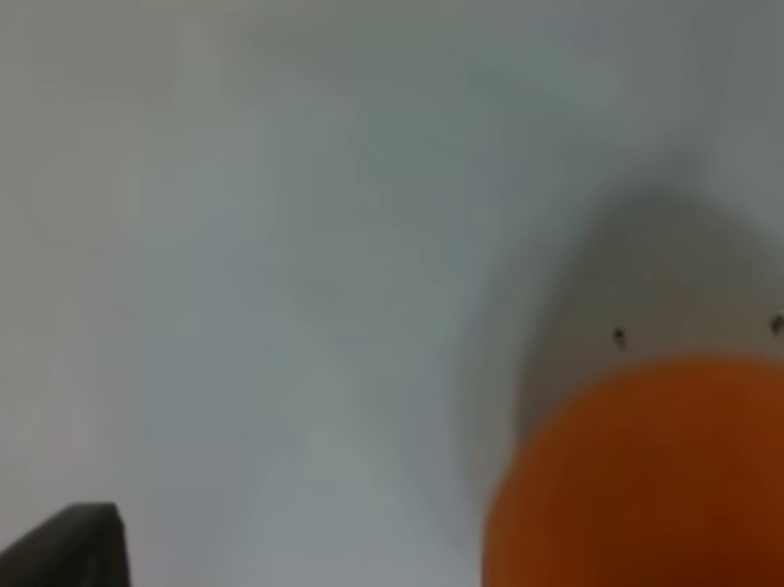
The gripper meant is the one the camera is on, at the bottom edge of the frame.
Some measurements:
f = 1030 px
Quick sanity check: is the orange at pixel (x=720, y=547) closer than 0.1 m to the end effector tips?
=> Yes
